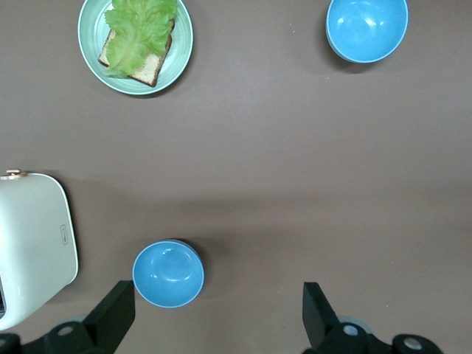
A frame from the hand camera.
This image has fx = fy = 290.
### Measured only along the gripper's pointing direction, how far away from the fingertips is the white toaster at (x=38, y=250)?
approx. 0.293 m

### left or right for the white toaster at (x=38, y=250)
left

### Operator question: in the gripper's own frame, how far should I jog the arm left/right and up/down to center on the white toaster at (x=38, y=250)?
left 0.317 m / down 0.079 m

